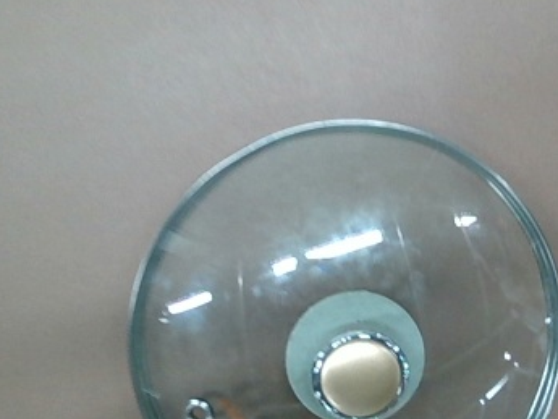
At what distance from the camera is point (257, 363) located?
338 mm

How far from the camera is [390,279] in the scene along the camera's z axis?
33.4 cm

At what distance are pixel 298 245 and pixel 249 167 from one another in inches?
1.89

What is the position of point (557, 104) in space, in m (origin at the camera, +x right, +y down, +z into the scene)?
(0.151, -0.057, 0.327)

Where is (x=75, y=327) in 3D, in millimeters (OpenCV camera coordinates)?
(-105, 62, 339)

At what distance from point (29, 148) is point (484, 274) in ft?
0.811

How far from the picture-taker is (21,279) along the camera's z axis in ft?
1.112

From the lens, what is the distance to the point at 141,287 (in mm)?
337

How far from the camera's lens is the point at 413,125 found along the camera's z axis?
33.0 cm

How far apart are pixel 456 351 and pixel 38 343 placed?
223 millimetres

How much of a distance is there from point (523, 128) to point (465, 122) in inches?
1.28

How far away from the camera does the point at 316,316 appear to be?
285 millimetres

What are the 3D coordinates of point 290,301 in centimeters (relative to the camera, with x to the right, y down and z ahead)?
(0.7, 4.9, 33.6)

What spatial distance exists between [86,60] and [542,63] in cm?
23.9

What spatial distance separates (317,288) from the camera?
13.18 inches

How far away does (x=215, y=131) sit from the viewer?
332mm

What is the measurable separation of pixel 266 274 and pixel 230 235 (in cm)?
2.8

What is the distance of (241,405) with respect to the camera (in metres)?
0.338
